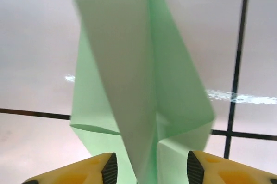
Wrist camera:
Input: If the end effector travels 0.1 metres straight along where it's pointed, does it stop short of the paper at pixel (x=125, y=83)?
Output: no
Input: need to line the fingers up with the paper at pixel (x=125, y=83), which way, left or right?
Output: left
